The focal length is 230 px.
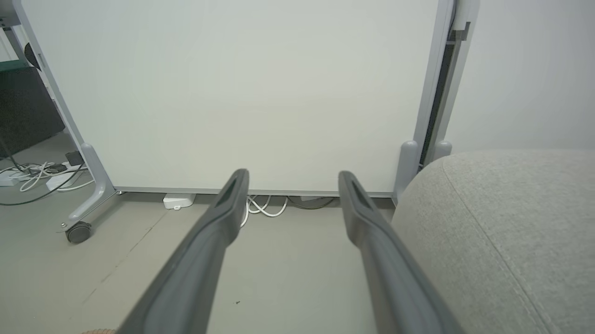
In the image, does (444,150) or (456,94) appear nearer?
(456,94)

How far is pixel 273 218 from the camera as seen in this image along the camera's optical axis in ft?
2.300

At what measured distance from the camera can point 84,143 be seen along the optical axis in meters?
0.691

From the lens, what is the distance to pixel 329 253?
1.907ft

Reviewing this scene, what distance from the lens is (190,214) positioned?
0.740 metres

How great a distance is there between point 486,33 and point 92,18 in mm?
861

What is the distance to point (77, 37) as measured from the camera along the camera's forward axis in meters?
0.527

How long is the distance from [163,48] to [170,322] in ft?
2.066

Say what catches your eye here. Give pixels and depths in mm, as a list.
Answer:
- seat [501, 223]: 192 mm

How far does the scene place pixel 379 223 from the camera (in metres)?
0.077

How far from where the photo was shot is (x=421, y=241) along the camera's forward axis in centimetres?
26.1

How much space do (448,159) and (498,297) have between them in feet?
0.646

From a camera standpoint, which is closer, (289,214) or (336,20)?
(336,20)

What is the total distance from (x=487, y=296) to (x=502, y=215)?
0.250 feet

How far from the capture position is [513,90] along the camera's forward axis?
478 millimetres

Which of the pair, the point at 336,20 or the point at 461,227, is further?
the point at 336,20

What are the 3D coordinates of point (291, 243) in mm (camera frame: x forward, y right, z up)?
(615, -12, -211)

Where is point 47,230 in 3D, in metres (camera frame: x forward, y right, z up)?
(0.704, -0.815, -0.213)
